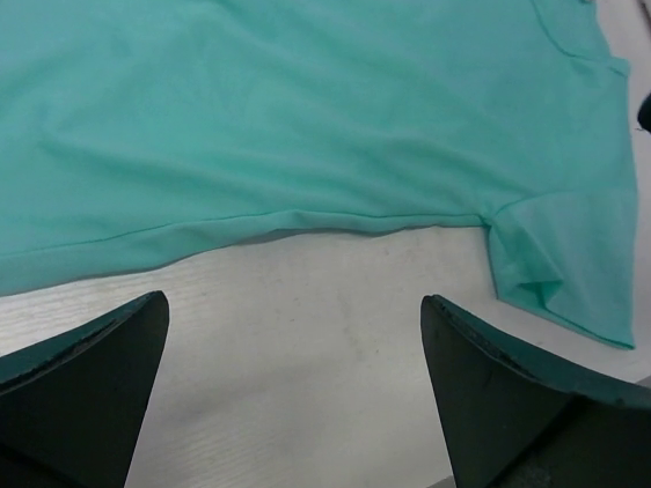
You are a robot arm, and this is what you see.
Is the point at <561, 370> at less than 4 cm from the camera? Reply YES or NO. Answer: NO.
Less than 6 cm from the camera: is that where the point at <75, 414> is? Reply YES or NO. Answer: NO.
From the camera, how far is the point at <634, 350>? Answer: 37.8 cm.
